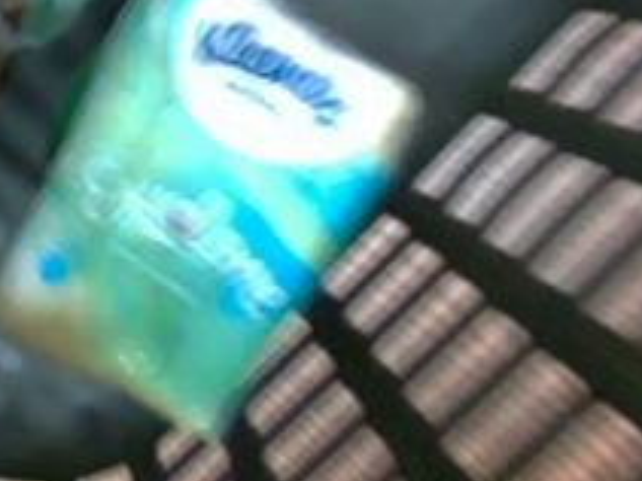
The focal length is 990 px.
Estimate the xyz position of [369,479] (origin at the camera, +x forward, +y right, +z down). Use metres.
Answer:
(0.205, 0.009, 0.048)

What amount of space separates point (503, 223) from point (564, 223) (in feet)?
0.06

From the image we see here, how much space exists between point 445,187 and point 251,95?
10.4cm

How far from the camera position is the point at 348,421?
225mm

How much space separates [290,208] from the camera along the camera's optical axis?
175mm

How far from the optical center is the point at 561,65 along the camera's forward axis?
0.26 meters

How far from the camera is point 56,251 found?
0.561ft

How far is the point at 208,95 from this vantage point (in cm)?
16.9

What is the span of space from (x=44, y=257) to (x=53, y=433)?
5.36 inches

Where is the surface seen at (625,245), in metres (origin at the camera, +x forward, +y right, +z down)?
(0.200, 0.055, 0.001)

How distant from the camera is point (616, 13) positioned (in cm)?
26.2

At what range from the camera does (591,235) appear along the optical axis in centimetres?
20.9

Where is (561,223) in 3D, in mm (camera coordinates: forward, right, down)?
(220, 48, -3)

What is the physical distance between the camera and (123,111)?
6.63 inches

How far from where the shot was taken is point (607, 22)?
0.26 metres

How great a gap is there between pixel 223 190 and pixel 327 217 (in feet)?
0.06

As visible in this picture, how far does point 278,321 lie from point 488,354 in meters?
0.05

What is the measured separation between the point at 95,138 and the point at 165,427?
0.14 meters
